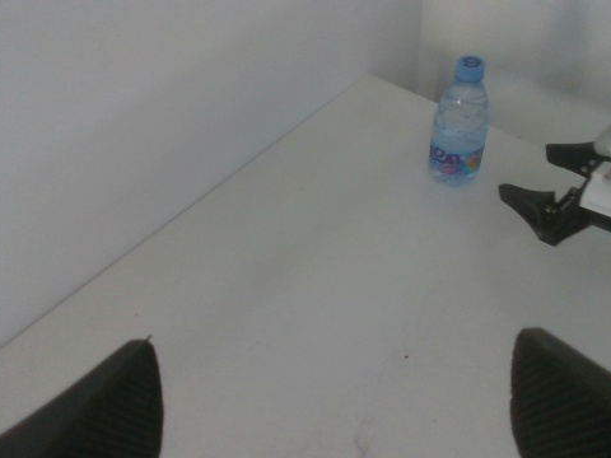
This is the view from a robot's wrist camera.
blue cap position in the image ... (x=469, y=62)
